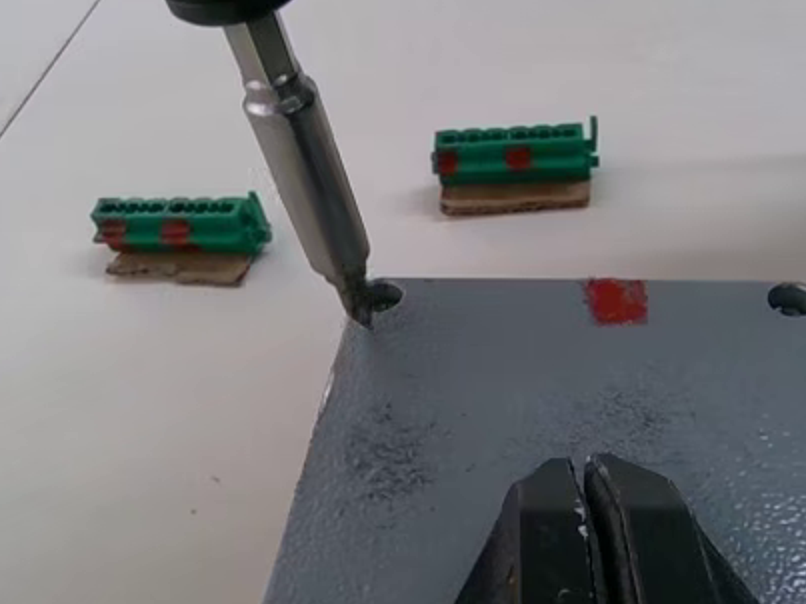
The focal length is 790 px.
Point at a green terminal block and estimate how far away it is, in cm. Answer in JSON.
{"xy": [219, 225], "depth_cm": 20.3}
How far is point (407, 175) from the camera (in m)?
0.233
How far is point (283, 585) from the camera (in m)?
0.103
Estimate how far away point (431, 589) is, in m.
0.101
